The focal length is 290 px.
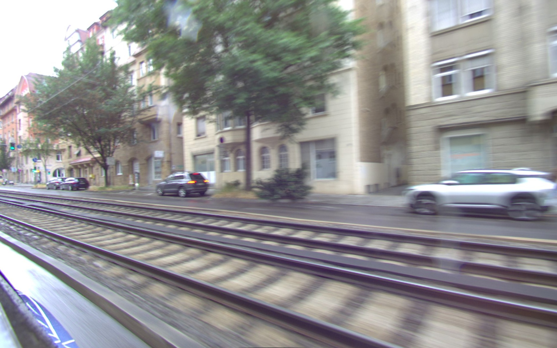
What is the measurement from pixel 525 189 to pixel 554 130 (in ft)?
17.3

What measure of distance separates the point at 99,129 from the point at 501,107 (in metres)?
27.9

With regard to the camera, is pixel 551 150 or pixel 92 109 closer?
pixel 551 150

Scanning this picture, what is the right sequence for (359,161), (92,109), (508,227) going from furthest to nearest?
(92,109) > (359,161) > (508,227)

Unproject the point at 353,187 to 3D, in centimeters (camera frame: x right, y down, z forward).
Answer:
(460, 82, 1685)

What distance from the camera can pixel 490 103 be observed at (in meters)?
12.9

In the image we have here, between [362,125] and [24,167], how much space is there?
237ft

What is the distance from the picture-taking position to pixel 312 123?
18.5 meters

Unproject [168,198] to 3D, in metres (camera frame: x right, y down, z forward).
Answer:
(-7.10, 1.65, 19.51)

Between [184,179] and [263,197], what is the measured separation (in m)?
6.60

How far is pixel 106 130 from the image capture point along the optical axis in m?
24.1

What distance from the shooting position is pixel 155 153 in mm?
28022

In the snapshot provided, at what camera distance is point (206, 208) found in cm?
1179

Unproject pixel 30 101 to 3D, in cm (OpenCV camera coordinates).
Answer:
(-1973, -564, 2343)

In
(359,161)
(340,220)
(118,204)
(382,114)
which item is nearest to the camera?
(340,220)

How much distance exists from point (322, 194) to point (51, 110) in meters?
23.2

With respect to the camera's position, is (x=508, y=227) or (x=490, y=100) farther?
(x=490, y=100)

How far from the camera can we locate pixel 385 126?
22373 mm

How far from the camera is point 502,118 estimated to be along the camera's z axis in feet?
41.4

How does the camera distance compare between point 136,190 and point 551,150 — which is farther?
point 136,190

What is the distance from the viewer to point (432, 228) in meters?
10.0

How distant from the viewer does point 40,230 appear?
7847 millimetres

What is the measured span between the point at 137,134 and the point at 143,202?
1328 centimetres
